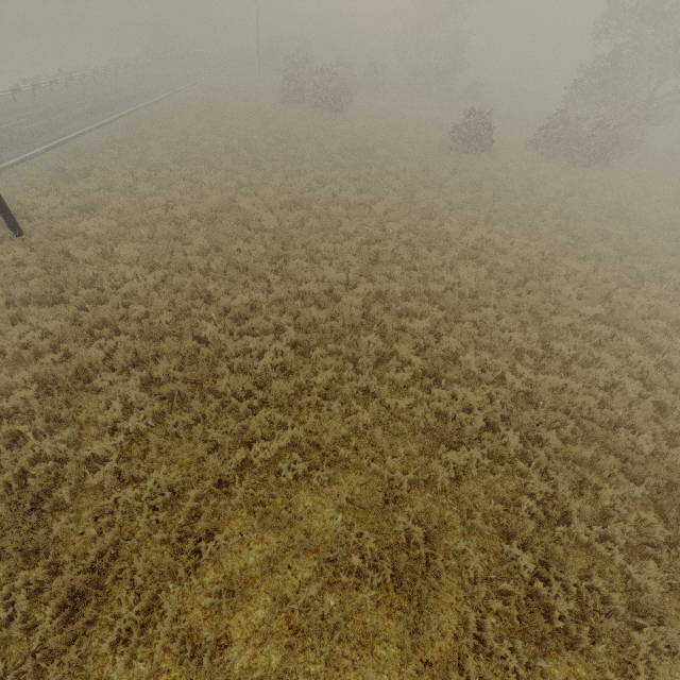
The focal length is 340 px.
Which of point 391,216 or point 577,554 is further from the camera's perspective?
point 391,216

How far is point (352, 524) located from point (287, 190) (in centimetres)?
1455

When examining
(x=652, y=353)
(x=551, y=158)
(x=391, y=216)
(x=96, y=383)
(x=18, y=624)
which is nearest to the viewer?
(x=18, y=624)

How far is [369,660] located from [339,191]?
16.6 metres

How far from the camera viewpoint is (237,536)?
18.9 feet

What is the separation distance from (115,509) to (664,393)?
1231 cm

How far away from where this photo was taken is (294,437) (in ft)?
22.6

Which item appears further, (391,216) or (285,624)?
(391,216)

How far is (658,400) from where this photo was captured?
844 cm

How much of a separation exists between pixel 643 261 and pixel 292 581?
16618mm

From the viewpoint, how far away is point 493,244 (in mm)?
13680

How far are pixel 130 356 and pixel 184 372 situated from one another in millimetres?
1298

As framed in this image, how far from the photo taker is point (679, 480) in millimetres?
6910

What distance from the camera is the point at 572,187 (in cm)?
1903

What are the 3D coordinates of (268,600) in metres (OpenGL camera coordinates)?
(-1.10, -3.99, -5.20)

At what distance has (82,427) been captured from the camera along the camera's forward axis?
7000 millimetres

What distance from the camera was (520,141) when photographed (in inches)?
1075

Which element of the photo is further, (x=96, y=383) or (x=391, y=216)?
(x=391, y=216)

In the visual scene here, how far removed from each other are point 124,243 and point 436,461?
12047mm

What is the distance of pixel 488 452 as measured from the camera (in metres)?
7.33

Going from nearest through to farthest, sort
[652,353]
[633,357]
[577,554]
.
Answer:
[577,554] → [633,357] → [652,353]

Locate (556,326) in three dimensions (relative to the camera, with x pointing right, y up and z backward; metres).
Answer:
(6.48, 0.40, -10.20)
